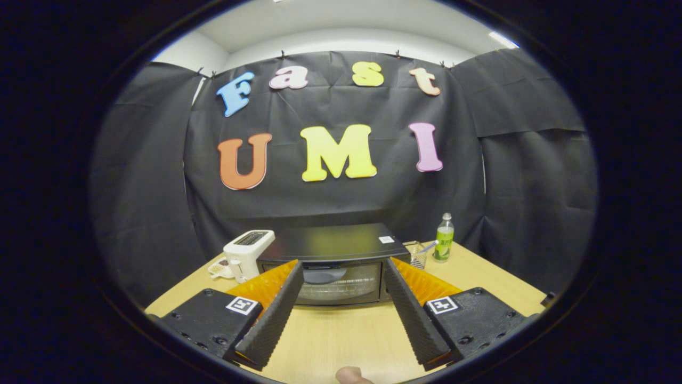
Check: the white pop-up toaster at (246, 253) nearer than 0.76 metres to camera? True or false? True
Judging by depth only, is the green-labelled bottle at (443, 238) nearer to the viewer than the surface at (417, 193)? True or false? True
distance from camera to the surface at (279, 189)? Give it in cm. The depth is 77.0 centimetres.
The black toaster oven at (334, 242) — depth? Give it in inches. About 15.8 inches from the camera.
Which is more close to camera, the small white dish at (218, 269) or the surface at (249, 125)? The small white dish at (218, 269), it seems.
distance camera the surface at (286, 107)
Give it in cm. The surface at (286, 107) sits about 77.4 centimetres away.
